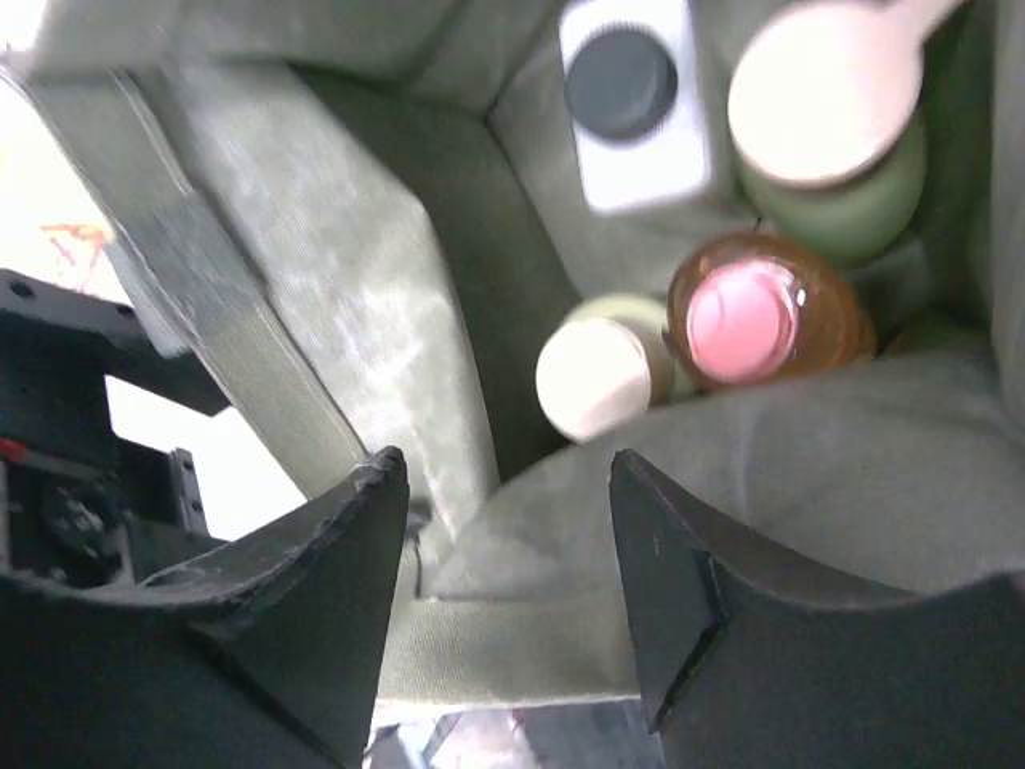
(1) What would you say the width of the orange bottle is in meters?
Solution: Width-wise, the orange bottle comes in at 0.05 m.
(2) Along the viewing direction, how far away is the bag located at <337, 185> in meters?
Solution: From the lens, the bag located at <337, 185> is about 0.23 m away.
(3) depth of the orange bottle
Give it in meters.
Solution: In this image, the depth of the orange bottle is roughly 0.16 m.
